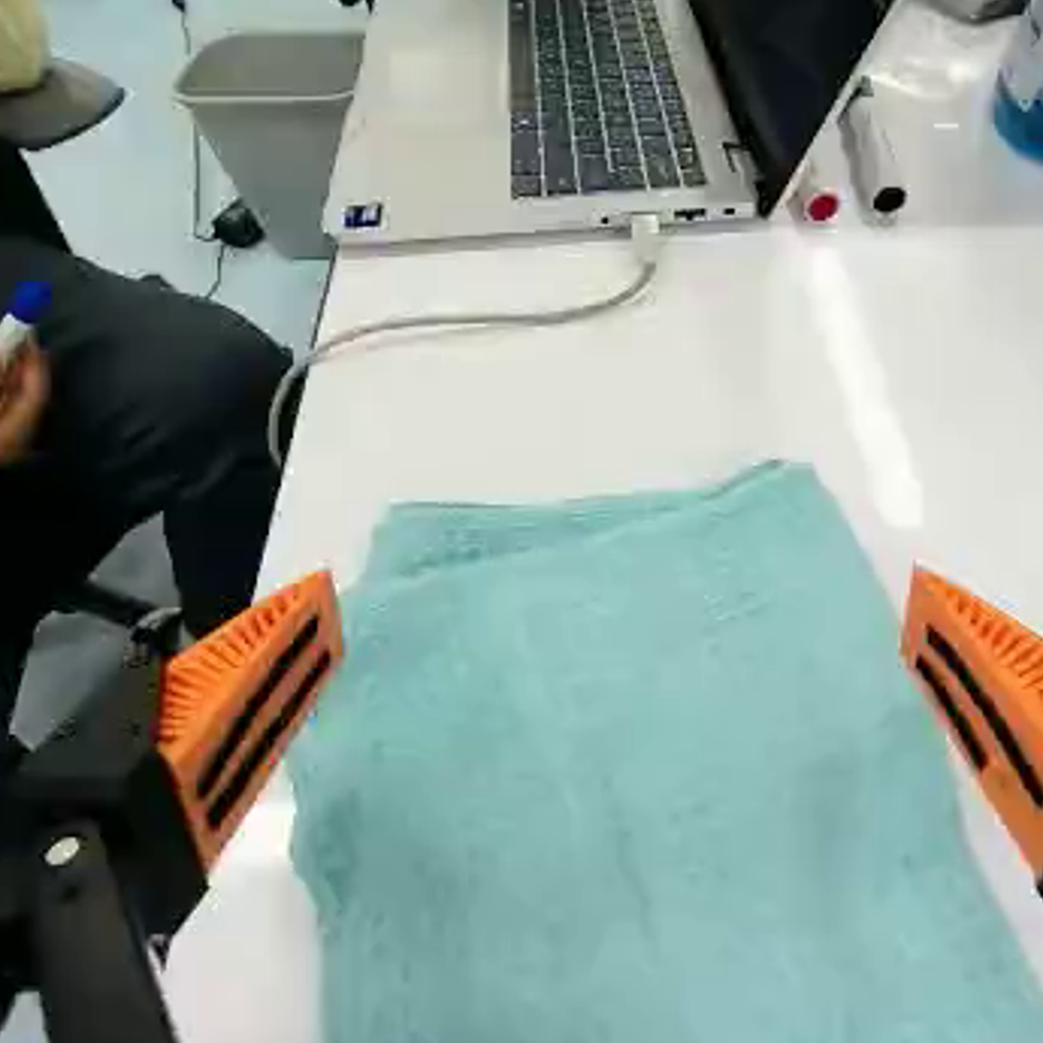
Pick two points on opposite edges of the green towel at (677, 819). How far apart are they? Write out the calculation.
True size ≈ 18.4 cm
Edge pixels: (294, 863), (958, 788)
Apparent size = √((958 - 294)² + (863 - 788)²) = 668 px
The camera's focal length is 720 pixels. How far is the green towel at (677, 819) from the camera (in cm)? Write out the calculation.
Depth = focal length · true size / apparent size = 720 · 18.4 / 668 = 19.8 cm
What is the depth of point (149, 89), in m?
2.015
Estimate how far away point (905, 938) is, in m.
0.184
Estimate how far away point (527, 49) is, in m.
0.472
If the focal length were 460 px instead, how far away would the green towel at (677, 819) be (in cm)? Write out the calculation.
Depth = focal length · true size / apparent size = 460 · 18.4 / 668 = 12.7 cm
